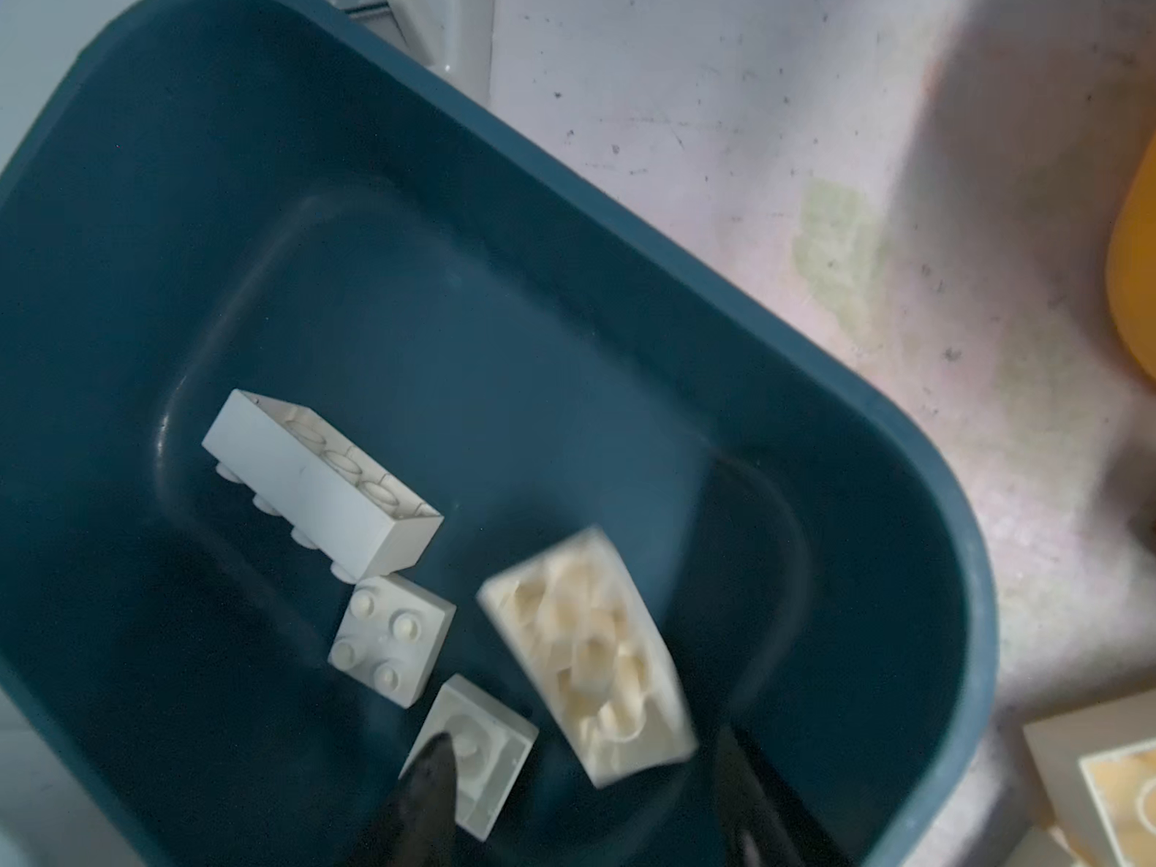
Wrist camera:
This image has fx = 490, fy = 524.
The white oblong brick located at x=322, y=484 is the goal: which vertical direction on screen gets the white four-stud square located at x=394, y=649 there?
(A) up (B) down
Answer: (A) up
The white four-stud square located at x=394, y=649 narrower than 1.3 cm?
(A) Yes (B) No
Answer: (B) No
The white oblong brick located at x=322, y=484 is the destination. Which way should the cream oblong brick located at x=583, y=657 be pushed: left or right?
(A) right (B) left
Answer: (B) left
